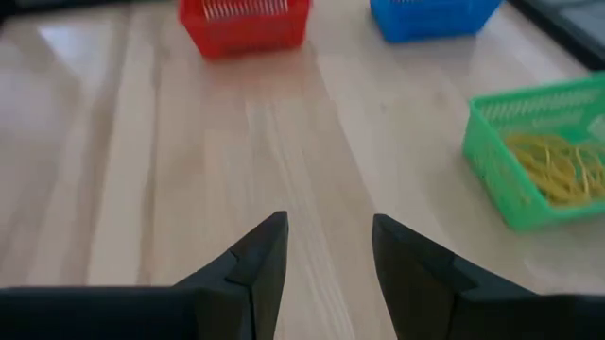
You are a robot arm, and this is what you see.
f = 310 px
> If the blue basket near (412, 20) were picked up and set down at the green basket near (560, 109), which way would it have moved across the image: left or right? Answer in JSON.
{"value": "right"}
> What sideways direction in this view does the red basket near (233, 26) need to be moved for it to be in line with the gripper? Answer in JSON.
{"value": "right"}
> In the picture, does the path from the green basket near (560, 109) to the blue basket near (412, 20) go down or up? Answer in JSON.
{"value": "up"}
